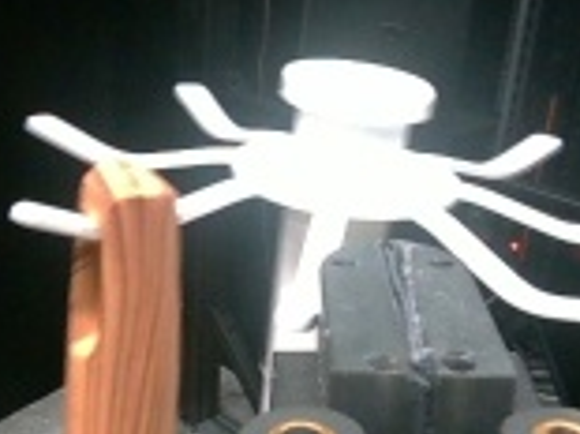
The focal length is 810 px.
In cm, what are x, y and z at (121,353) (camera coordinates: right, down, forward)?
(-2.9, 2.3, 13.8)

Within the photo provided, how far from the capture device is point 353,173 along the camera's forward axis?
0.408 feet

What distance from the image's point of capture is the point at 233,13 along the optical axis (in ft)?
4.735

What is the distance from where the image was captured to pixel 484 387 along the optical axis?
0.078m

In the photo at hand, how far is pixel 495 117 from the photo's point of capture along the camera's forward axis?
203.2 centimetres

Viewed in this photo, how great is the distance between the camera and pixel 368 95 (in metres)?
0.130

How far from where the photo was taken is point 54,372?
1.671 meters

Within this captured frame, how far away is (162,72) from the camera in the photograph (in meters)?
1.643

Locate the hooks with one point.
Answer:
[346, 177]

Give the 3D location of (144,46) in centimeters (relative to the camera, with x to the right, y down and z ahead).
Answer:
(-27.8, -32.4, 158.5)

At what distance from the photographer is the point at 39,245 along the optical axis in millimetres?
1543
